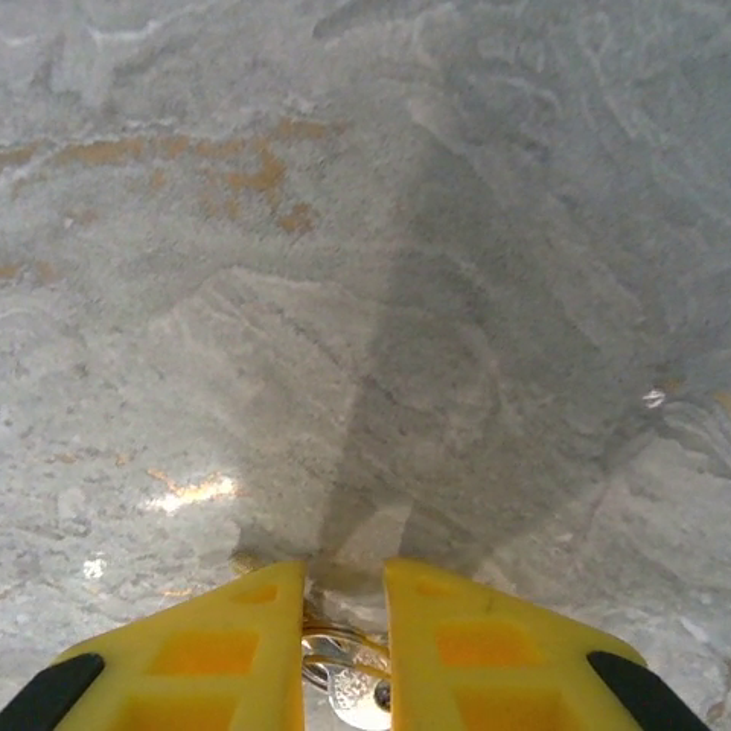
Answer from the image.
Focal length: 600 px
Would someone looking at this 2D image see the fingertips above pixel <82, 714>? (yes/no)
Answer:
Yes.
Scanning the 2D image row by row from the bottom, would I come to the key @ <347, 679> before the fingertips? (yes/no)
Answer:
Yes.
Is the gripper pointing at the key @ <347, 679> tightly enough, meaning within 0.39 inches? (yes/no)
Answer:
No.
